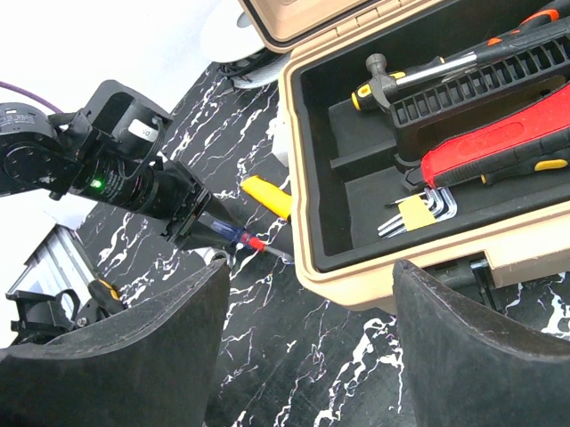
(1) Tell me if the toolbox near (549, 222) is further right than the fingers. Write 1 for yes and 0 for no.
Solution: 1
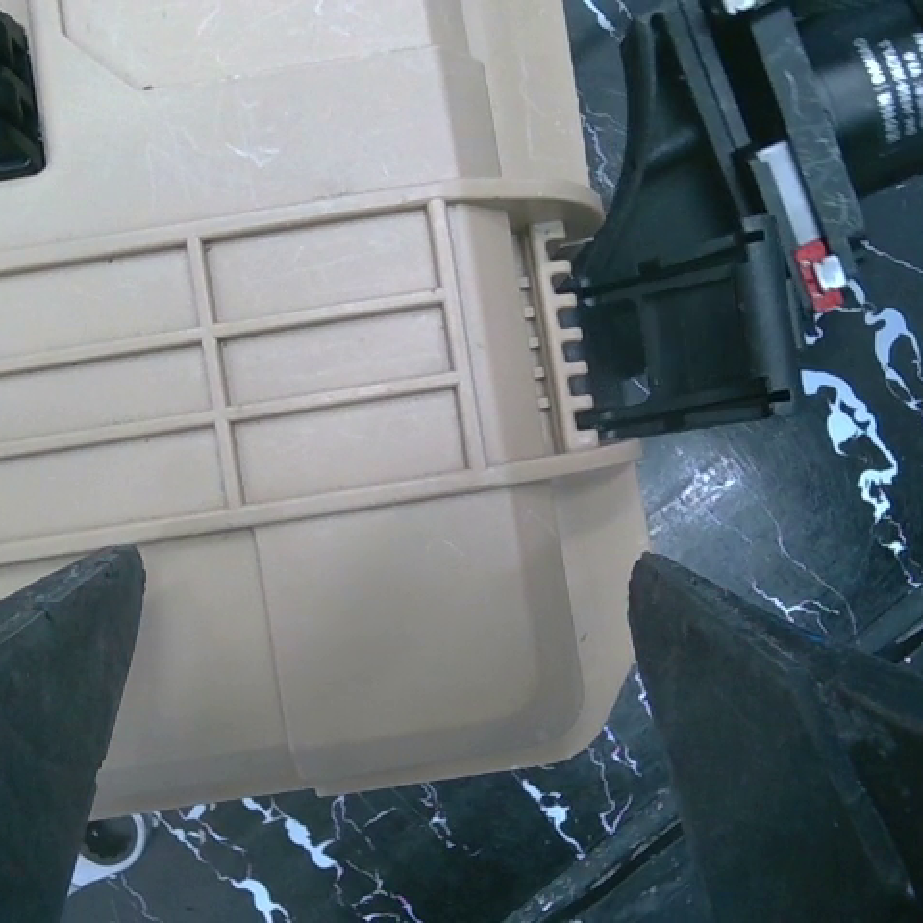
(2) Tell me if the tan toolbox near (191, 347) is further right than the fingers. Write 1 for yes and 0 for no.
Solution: 0
